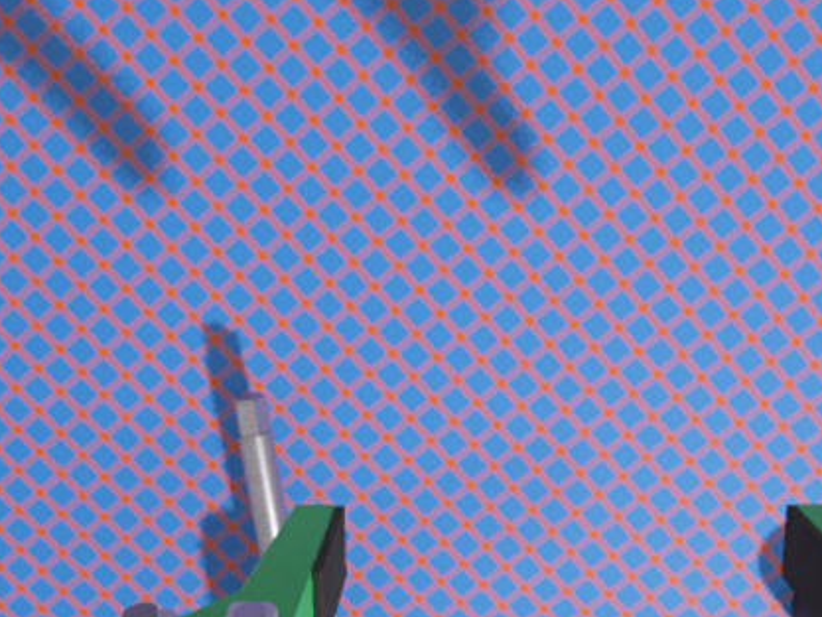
Question: Lateral shift needed to align the end effector with the surface at column 586, row 422 (centimeters)? Reply in plain English.
Answer: The horizontal offset in the image from the tool tip to the surface at column 586, row 422 is 1.6 cm to the right.

Question: What's the spacing between the jaw tips and the screwdriver at column 261, row 470 (centimeters)? Reply in plain English.
Answer: Right now, the screwdriver at column 261, row 470 is 9.0 cm from the gripper tips.

Question: Could you work out how far sideways the hand must move to line up with the surface at column 332, row 211 (centimeters)? Reply in plain English.
Answer: The lateral offset of the surface at column 332, row 211 from the gripper fingertips is 5.5 cm to the left.

Question: What translation, sideways and vertical only, points the jaws at the surface at column 103, row 89 (centimeters)? Reply in plain English.
Answer: The alignment correction needed for the surface at column 103, row 89 in the gripper's own frame is 11.5 cm to the left and 9.1 cm up.

Question: How far ahead of your fingertips is the surface at column 332, row 211, counting only the way the gripper faces (centimeters)? Reply in plain English.
Answer: Along the tool axis, the surface at column 332, row 211 sits beyond the tool tip by 7.0 cm.

Question: What's the depth to the surface at column 586, row 422 (centimeters)? Reply in plain English.
Answer: The surface at column 586, row 422 sits 21.0 cm from the camera.

Question: Forward gap along the gripper's axis between gripper tips and the surface at column 103, row 89 (centimeters)? Reply in plain English.
Answer: The along-axis distance from the fingertips to the surface at column 103, row 89 works out to 7.0 cm.

